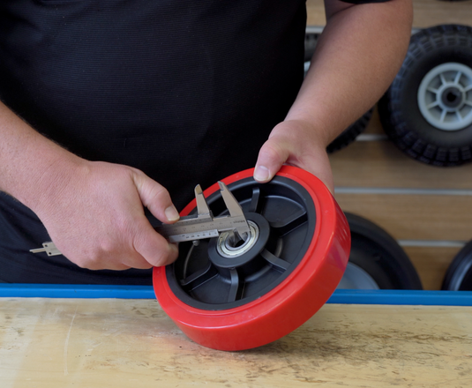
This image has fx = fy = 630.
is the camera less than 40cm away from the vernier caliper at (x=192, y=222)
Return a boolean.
false
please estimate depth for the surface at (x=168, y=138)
69.2cm
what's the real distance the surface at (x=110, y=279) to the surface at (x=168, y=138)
18.8cm
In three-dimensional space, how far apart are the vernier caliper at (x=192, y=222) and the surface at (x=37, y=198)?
15.1cm
